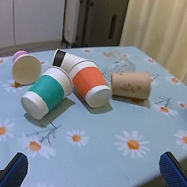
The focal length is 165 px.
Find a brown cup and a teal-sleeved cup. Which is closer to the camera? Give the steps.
Brown cup: at (130, 85), depth ≈ 35.7 cm
Teal-sleeved cup: at (46, 96), depth ≈ 28.5 cm
Comparison: 28.5 < 35.7
Closer: teal-sleeved cup
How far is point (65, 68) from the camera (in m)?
0.370
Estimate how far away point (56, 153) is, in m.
0.258
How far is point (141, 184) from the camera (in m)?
0.237
